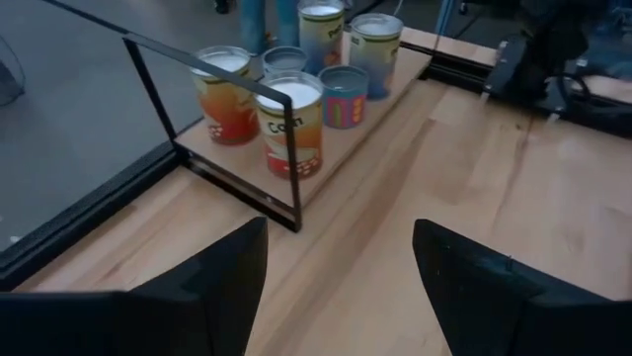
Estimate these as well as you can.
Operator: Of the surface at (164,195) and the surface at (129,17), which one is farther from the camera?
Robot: surface at (129,17)
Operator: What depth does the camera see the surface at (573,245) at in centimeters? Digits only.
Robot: 36.1
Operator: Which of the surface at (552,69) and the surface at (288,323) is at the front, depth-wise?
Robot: surface at (288,323)
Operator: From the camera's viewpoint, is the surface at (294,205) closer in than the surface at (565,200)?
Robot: yes
